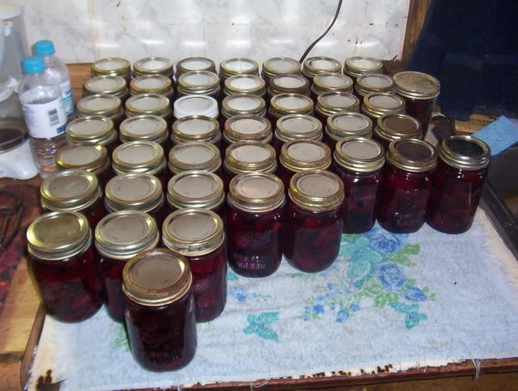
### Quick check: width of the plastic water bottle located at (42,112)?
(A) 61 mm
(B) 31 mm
(A) 61 mm

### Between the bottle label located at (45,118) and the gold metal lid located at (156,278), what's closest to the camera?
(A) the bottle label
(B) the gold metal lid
(B) the gold metal lid

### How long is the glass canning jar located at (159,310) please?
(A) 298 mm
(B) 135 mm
(B) 135 mm

